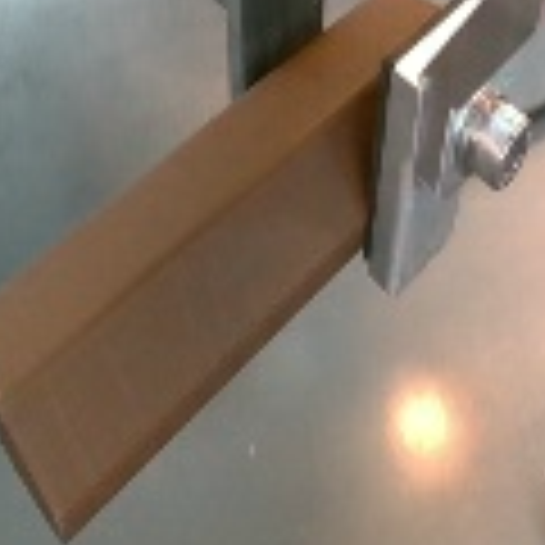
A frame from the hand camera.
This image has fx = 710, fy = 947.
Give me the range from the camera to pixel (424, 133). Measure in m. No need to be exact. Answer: 0.12 m.
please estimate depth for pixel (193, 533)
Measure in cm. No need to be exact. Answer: 22 cm.
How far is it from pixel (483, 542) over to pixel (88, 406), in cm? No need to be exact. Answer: 15 cm.
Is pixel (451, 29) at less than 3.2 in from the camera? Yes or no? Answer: No.
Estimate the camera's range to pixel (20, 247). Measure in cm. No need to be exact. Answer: 25 cm.
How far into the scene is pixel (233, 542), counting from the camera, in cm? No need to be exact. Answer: 22 cm.
